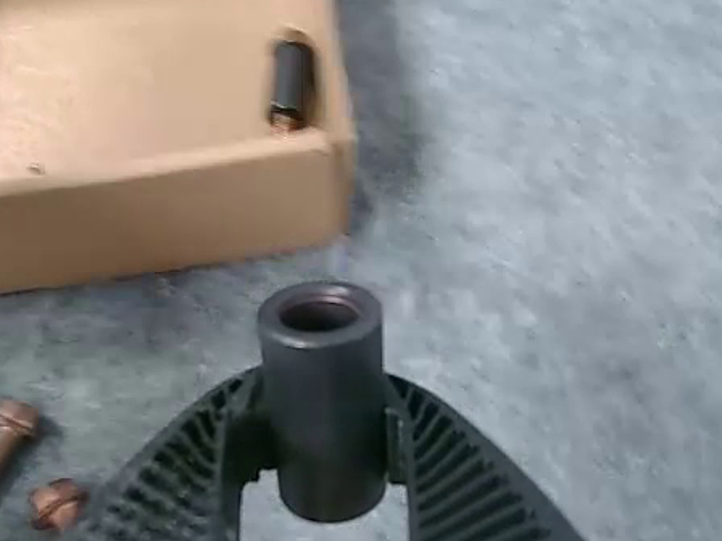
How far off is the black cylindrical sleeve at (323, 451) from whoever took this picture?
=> About 11.8 centimeters.
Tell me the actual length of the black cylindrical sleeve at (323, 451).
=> About 4.1 centimeters.
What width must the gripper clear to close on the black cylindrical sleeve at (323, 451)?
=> About 2.0 centimeters.
